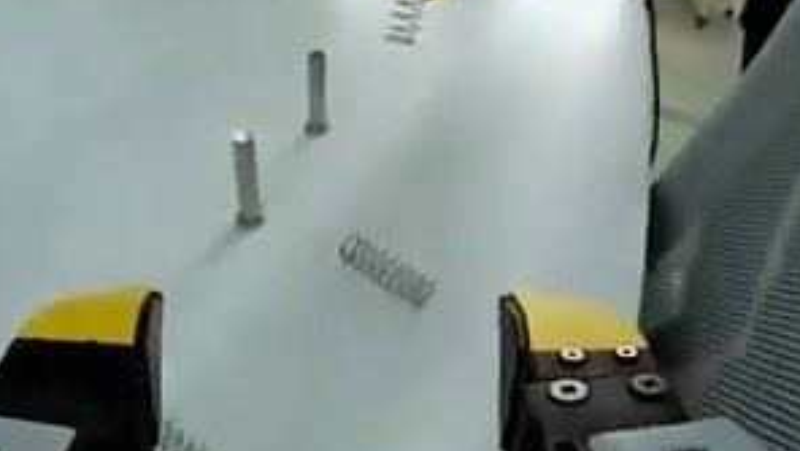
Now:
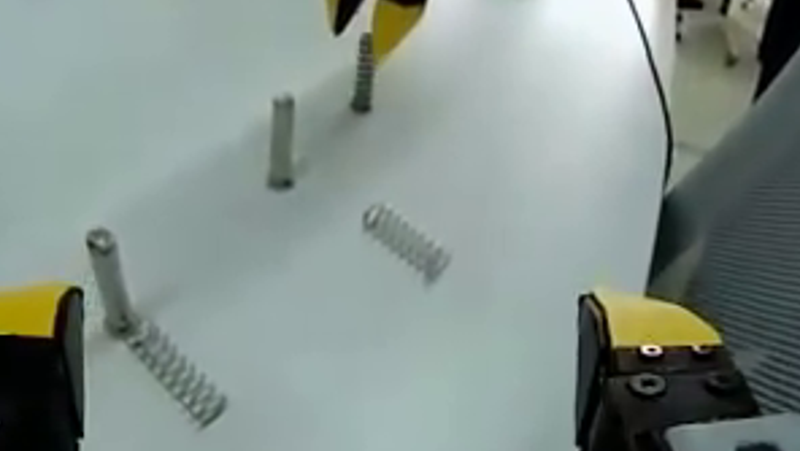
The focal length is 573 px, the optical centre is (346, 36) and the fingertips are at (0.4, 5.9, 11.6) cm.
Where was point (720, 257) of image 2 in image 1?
[716, 243]
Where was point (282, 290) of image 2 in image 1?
[263, 337]
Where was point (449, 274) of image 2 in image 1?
[434, 301]
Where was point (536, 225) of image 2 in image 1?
[523, 233]
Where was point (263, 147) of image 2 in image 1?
[230, 184]
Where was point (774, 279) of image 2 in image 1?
[775, 262]
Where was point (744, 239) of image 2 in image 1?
[739, 221]
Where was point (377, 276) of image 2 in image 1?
[358, 312]
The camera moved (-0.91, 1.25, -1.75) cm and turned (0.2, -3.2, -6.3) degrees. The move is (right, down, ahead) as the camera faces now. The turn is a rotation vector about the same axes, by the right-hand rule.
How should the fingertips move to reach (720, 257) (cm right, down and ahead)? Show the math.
Match in image 1: (716, 243)
Lens distortion: too large to triangulate
Estimated depth ≈ 25.2 cm
Right of the camera ≈ 20.9 cm
Down from the camera ≈ 12.4 cm
From the fingertips = (right, down, depth) − fingertips = (20.9, 12.4, 25.2) − (0.4, 5.9, 11.6) = (20.5, 6.5, 13.6) cm
Between the fingers? no
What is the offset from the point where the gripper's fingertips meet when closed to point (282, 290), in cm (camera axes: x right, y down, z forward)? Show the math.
Match in image 1: (263, 337)
Lens distortion: too large to triangulate
Estimated depth ≈ 25.4 cm
Right of the camera ≈ -3.1 cm
Down from the camera ≈ 12.2 cm
From the fingertips = (right, down, depth) − fingertips = (-3.1, 12.2, 25.4) − (0.4, 5.9, 11.6) = (-3.5, 6.3, 13.8) cm
Between the fingers? no
